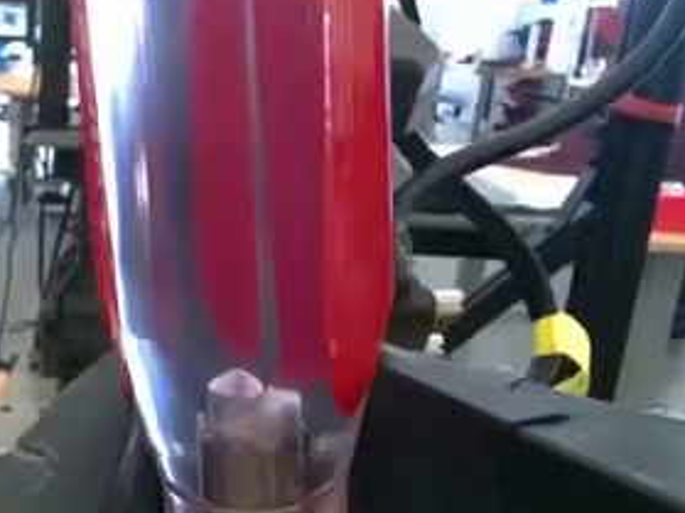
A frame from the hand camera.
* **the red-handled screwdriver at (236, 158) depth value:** 0.072 metres.
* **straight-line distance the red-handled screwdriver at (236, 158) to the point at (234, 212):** 0.005 metres.
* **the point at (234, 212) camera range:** 0.073 metres.
